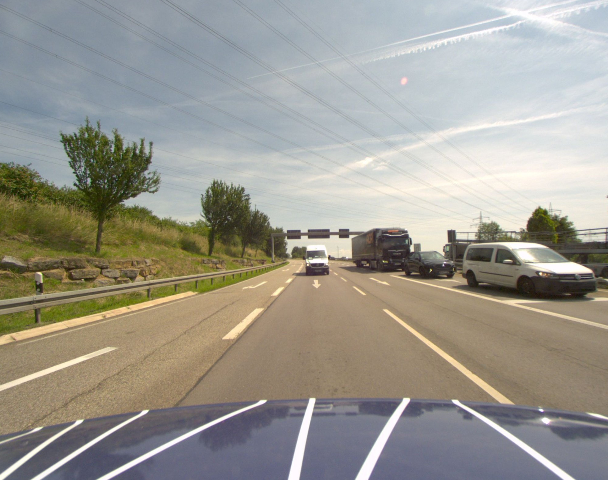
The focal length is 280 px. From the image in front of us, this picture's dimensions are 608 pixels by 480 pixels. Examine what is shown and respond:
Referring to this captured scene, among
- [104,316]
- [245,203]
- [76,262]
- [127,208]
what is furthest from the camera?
[245,203]

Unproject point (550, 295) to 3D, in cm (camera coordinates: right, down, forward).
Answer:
(713, 161, 770)

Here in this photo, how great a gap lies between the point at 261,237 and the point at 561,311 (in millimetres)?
31805

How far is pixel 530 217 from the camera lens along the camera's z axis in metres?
32.3

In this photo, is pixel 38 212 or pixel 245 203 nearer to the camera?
pixel 38 212

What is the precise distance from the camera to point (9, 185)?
40.6 ft

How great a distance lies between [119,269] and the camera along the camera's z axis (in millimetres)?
12300

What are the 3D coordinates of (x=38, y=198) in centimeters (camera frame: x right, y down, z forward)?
(-1214, -187, 1341)

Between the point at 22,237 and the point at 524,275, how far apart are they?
1792cm

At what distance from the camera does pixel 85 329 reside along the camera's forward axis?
23.7ft

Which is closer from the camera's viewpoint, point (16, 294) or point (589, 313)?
point (589, 313)

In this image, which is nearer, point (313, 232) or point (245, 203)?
point (245, 203)

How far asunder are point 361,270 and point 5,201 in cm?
2365

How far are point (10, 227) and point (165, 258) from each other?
24.0 feet

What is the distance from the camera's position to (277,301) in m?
10.3

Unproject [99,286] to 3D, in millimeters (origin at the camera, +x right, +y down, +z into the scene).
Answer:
(-7990, 1844, 11109)

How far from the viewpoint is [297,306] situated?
9333 millimetres

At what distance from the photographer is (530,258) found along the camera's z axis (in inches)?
382

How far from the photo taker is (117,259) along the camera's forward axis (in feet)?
42.3

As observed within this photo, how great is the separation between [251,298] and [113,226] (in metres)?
10.0

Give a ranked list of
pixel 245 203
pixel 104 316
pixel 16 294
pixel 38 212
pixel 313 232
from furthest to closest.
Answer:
pixel 313 232 → pixel 245 203 → pixel 38 212 → pixel 16 294 → pixel 104 316

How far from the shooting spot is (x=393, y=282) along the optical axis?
50.8 ft

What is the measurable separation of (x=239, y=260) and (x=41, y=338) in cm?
2634
